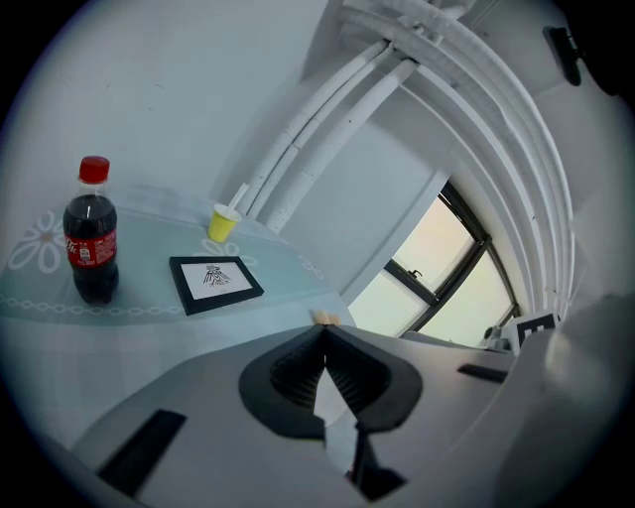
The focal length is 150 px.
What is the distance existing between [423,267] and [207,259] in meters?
1.56

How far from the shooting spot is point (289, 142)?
0.57 metres

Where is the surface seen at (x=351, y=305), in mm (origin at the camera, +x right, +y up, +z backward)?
(305, -468, -1319)

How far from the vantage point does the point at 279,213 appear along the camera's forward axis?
0.65 meters

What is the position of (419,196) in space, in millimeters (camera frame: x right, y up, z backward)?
(610, 348, -778)

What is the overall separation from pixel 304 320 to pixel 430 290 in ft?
4.96

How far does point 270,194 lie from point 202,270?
20.73 inches

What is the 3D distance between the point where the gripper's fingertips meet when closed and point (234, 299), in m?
0.20

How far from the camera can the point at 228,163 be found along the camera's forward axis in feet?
2.32

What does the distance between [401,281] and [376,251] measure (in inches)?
21.65

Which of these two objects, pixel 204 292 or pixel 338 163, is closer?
pixel 204 292

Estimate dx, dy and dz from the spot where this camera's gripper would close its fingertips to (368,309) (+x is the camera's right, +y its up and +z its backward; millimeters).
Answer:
(464, -464, -1219)

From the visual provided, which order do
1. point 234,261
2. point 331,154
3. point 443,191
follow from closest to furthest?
point 234,261 → point 331,154 → point 443,191

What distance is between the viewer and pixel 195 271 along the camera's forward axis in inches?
8.68

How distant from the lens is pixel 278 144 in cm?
56.8

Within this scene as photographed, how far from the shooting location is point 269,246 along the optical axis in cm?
51.3

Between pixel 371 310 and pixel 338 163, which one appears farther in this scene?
pixel 371 310

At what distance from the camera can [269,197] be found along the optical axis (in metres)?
0.67

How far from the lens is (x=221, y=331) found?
183 millimetres

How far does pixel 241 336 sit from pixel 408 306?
5.059ft

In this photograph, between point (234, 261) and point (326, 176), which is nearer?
point (234, 261)

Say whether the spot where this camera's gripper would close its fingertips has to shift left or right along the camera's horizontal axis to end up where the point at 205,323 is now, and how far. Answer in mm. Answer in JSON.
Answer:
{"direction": "left", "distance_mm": 170}

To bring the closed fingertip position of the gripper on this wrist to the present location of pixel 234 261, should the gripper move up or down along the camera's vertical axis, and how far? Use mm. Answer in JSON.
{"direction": "up", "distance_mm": 37}

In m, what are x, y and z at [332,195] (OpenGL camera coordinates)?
(0.081, 0.328, -0.809)

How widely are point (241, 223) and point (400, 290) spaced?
1346 mm

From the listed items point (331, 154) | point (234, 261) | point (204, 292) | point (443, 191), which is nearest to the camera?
point (204, 292)

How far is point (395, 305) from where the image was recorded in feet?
4.29
